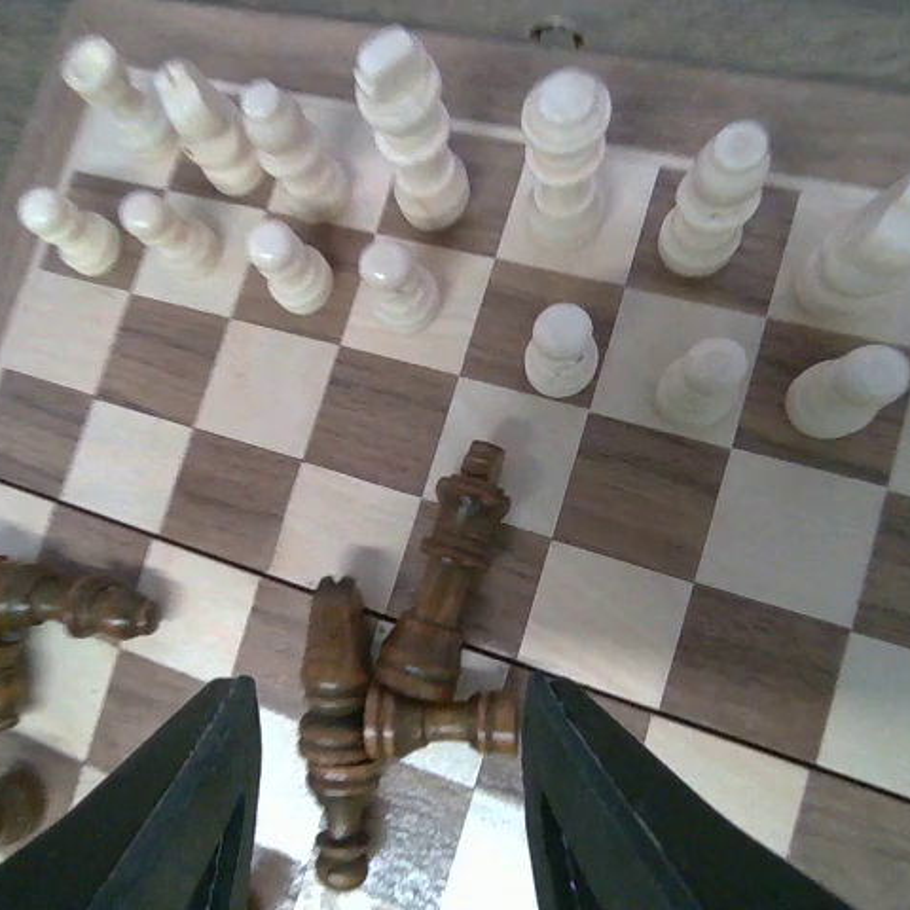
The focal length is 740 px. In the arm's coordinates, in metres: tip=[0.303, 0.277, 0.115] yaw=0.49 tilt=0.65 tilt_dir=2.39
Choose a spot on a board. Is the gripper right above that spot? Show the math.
Board: pixel (763, 588)
Where the gripper would land: (456, 673)
Gap right in the image ~ 0.063 m
Gap up in the image ~ 0.018 m
Image right, in the arm's axes = (cos(yaw), sin(yaw)) = (cos(0.49), sin(0.49)) = (0.882, 0.471)
Image up, in the arm's axes = (-sin(yaw), cos(yaw)) = (-0.471, 0.882)
Move = gap right * image right + gap up * image up = 0.063 * (0.882, 0.471) + 0.018 * (-0.471, 0.882) = (0.047, 0.046) m
Goal = tip + move = (0.303, 0.277) + (0.047, 0.046) = (0.350, 0.323) m
Distance to move = sqrt(0.047**2 + 0.046**2) = 0.066 m
Lined up (within 0.02 m)? 0.066 >= 0.02, so no
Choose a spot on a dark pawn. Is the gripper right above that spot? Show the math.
Dark pawn: pixel (8, 810)
Where the gripper would land: (456, 673)
Gap right in the image ~ -0.108 m
Gap up in the image ~ -0.037 m
Image right, in the arm's axes = (cos(yaw), sin(yaw)) = (cos(0.49), sin(0.49)) = (0.882, 0.471)
Image up, in the arm's axes = (-sin(yaw), cos(yaw)) = (-0.471, 0.882)
Move = gap right * image right + gap up * image up = -0.108 * (0.882, 0.471) + (-0.037) * (-0.471, 0.882) = (-0.078, -0.084) m
Goal = tip + move = (0.303, 0.277) + (-0.078, -0.084) = (0.225, 0.193) m
Distance to move = sqrt((-0.078)**2 + (-0.084)**2) = 0.115 m
Lined up (within 0.02 m)? 0.115 >= 0.02, so no
